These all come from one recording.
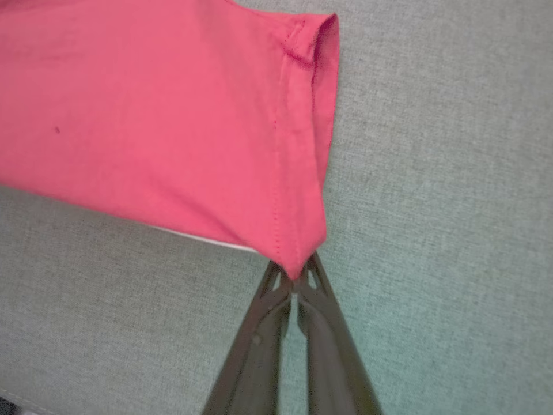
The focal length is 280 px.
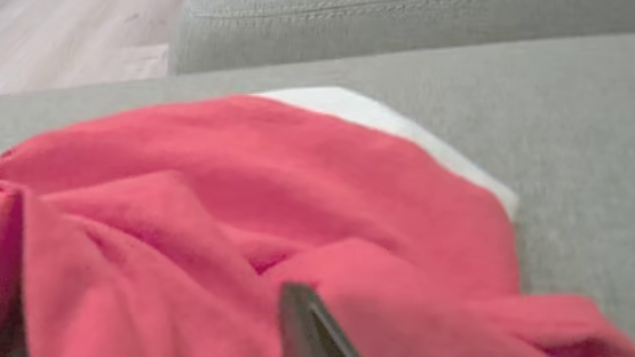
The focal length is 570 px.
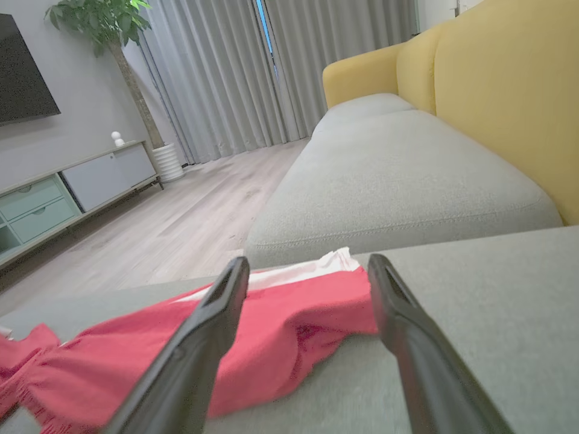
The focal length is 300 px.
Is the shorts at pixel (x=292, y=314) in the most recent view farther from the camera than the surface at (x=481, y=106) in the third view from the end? yep
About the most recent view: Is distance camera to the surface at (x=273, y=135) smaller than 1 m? nope
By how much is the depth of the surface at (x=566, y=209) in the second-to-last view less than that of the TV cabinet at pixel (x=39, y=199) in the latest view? 1.741 m
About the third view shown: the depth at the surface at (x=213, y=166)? 3.463 m
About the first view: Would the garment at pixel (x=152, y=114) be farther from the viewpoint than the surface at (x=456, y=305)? yep
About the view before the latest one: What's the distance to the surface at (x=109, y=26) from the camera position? 1.296 m
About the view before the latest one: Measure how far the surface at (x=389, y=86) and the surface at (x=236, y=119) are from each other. 0.120 m
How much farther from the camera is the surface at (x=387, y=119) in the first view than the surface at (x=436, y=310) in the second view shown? 0.047 m
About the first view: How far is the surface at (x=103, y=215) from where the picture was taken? 0.164 m
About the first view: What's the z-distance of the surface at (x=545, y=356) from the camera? 0.121 m
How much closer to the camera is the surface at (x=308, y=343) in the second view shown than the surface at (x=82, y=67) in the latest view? 2.701 m
